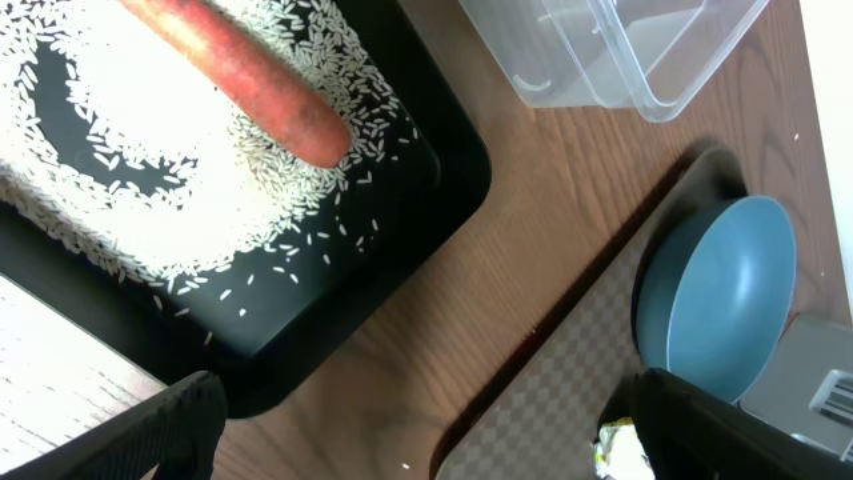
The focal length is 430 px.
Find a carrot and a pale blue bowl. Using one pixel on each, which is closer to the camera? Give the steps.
Carrot: at (285, 107), depth ≈ 19.0 cm
Pale blue bowl: at (721, 275), depth ≈ 42.7 cm
Compare the depths: 19.0 < 42.7
Closer to the camera: carrot
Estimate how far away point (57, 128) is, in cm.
17.7
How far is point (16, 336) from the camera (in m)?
0.186
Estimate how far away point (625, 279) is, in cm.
36.4
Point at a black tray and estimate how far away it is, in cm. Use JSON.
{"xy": [261, 364], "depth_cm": 22.5}
